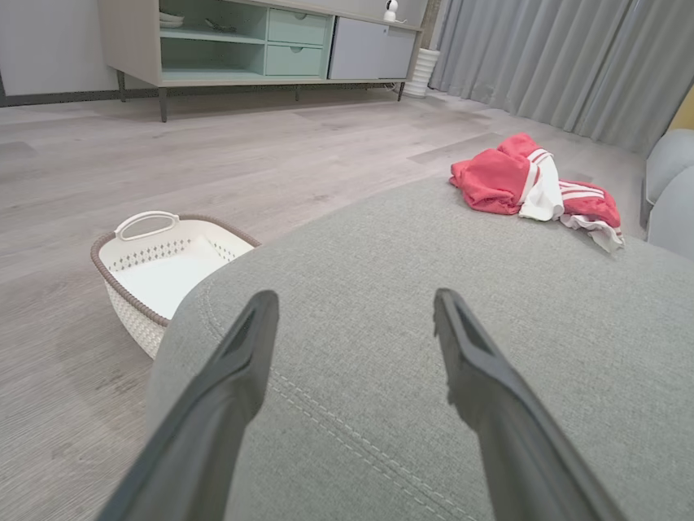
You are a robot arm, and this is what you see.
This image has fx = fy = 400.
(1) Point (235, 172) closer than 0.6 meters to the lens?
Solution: no
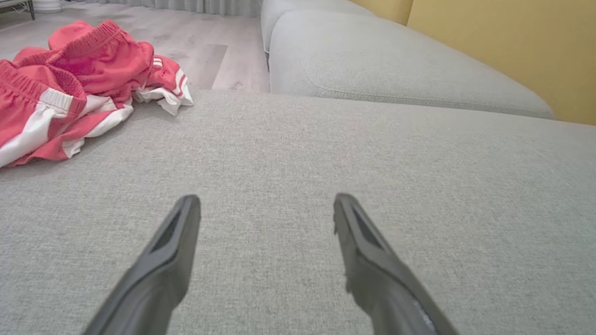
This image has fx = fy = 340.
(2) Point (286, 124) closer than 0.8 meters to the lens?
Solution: yes
